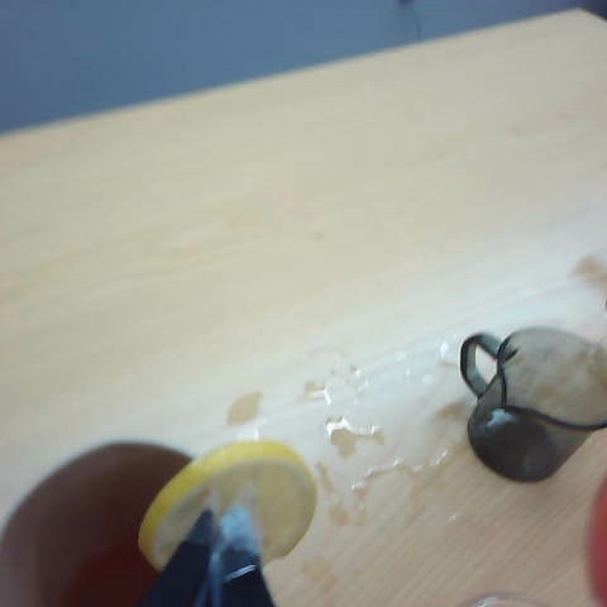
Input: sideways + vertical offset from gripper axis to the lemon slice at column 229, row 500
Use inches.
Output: 0.2 inches left and 2.2 inches down.
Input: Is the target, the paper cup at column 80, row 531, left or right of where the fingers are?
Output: Left.
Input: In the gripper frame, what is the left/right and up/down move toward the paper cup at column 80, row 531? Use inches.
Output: 2.3 inches left and 3.4 inches down.
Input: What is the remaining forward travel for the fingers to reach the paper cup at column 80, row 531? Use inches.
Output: About 2.8 inches.
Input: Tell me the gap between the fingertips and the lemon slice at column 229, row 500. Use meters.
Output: About 0.081 meters.
